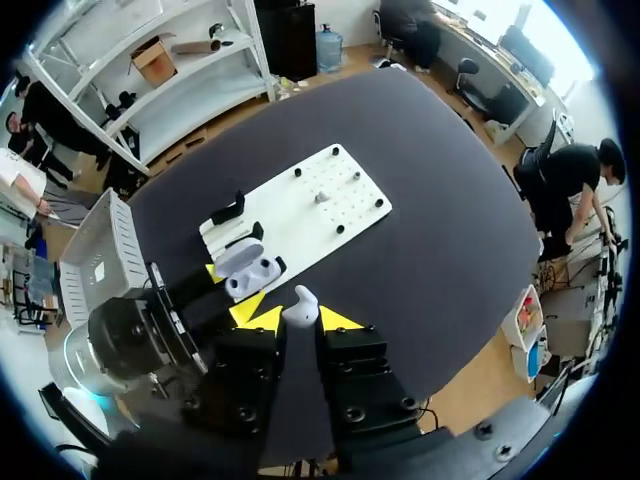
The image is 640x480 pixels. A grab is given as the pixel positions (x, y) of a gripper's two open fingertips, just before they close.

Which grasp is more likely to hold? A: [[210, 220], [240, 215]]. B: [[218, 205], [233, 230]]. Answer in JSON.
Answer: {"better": "B", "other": "finger_hits_object"}

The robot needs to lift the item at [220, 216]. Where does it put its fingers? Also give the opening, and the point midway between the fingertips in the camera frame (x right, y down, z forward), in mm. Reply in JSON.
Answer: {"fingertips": [[227, 204], [237, 223]], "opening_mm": 42, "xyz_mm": [-124, -32, 334]}

